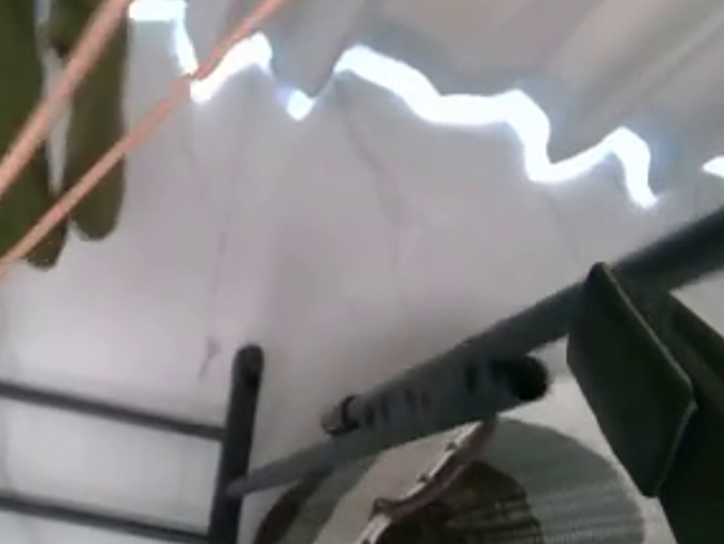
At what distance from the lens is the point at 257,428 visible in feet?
3.686

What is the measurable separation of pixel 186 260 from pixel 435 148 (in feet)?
1.530

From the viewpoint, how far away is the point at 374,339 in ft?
4.056

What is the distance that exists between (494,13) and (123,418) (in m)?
0.773

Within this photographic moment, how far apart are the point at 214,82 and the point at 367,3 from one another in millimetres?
276

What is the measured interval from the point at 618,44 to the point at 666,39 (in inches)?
2.46

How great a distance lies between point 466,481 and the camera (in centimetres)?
108.9

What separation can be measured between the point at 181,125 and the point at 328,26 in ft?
0.856

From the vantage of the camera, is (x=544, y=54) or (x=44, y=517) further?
(x=544, y=54)

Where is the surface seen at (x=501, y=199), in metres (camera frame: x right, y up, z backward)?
(0.218, 0.117, -1.404)

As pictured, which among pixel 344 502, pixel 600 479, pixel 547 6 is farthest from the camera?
pixel 547 6

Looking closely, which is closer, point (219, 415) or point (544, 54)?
point (219, 415)

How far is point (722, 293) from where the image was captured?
153.6cm

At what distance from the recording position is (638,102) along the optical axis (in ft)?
4.512

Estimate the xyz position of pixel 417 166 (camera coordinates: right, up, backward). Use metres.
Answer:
(0.083, 0.169, -1.365)

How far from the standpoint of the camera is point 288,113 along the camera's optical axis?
4.297 feet

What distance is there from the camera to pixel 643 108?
1381mm

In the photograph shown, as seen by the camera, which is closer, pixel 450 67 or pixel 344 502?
pixel 344 502

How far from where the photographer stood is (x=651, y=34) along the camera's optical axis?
1.234 metres

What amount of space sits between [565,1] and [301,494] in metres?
0.755

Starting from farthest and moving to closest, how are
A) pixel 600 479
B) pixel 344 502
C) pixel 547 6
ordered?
pixel 547 6
pixel 600 479
pixel 344 502

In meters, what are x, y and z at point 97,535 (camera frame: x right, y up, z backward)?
(-0.341, -0.342, -1.008)

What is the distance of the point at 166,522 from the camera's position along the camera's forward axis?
1.041 m
